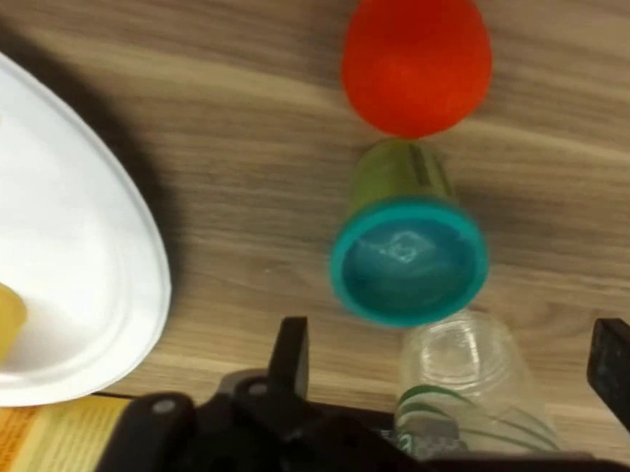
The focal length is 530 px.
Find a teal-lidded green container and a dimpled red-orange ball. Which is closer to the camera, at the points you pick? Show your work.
Teal-lidded green container: pixel (408, 262), depth ≈ 17.5 cm
Dimpled red-orange ball: pixel (417, 56), depth ≈ 13.6 cm
Comparison: 13.6 < 17.5
Closer to the camera: dimpled red-orange ball
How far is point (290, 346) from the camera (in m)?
0.135
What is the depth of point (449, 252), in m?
0.169
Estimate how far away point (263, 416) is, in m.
0.105
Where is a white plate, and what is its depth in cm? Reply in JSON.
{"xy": [16, 208], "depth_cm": 21.9}
